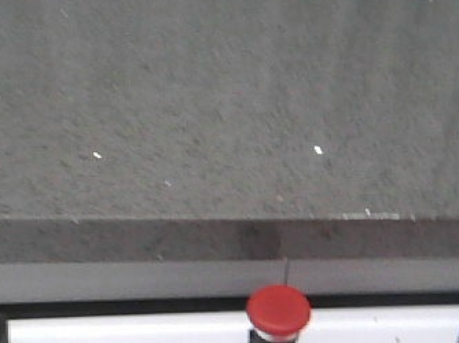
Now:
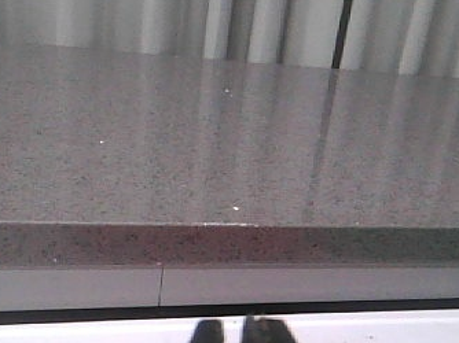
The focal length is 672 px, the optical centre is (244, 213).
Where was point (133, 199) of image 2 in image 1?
[255, 175]
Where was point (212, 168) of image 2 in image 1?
[354, 117]
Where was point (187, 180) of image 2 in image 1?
[322, 139]
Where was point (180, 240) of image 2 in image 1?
[312, 235]
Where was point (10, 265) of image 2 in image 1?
[109, 261]
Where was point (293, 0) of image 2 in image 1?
out of view
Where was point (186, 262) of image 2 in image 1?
[319, 259]
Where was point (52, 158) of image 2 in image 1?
[160, 108]
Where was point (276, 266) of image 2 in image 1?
[435, 261]
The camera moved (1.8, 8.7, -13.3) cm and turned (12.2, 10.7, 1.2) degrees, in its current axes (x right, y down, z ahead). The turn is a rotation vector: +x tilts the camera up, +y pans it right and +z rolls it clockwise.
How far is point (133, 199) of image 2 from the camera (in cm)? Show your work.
Match in image 1: (255, 175)
Lens distortion: small
With the camera's turn undone = (255, 175) rotated by (-12.2, -10.7, -1.2) degrees = (128, 321)
Parallax in y = 321 - 199 = 122 px
Pixels from centre = 321 - 213 = 108 px
Depth = (focal length · move down - pixels from centre · move ahead) / parallax = (672 · 8.7 - 108 · (-13.3)) / 122 = (5846.4 - (-1436.4)) / 122 = 7282.8 / 122 = 59.7 cm
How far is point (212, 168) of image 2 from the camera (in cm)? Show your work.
Match in image 1: (354, 117)
Lens distortion: small
With the camera's turn undone = (354, 117) rotated by (-12.2, -10.7, -1.2) degrees = (226, 261)
Parallax in y = 261 - 168 = 93 px
Pixels from centre = 261 - 213 = 48 px
Depth = (focal length · move down - pixels from centre · move ahead) / parallax = (672 · 8.7 - 48 · (-13.3)) / 93 = (5846.4 - (-638.4)) / 93 = 6484.8 / 93 = 69.7 cm
